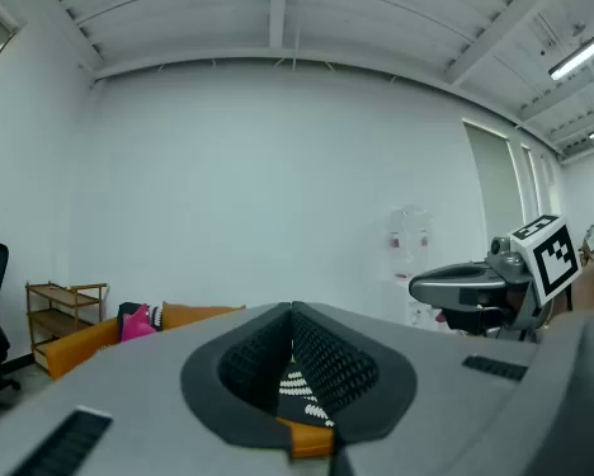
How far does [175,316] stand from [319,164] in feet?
4.544

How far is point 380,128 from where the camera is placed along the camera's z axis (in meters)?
1.420

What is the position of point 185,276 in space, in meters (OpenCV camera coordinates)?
(-0.741, 0.273, 1.191)

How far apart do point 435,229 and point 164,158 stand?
7.466ft

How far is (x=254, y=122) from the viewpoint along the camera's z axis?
127.5 cm

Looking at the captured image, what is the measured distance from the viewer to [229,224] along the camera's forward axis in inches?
48.82

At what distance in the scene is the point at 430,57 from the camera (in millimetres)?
1221

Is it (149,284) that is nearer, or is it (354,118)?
(149,284)

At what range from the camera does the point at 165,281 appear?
3.830 ft

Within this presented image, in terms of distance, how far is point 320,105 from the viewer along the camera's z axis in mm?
1351

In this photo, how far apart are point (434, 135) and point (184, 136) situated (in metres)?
2.281

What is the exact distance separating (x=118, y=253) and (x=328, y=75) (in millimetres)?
2292

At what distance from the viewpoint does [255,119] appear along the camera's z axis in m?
1.277

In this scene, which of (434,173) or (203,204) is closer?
(203,204)

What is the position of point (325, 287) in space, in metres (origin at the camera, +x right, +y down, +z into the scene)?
(0.196, 0.344, 1.323)

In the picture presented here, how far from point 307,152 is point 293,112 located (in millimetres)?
377

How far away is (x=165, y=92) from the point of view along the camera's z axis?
116.4 cm

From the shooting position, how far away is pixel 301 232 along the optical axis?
1307 mm

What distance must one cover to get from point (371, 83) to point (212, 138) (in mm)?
1567

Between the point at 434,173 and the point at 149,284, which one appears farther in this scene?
the point at 434,173

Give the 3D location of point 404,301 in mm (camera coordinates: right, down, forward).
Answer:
(669, 412, 1122)
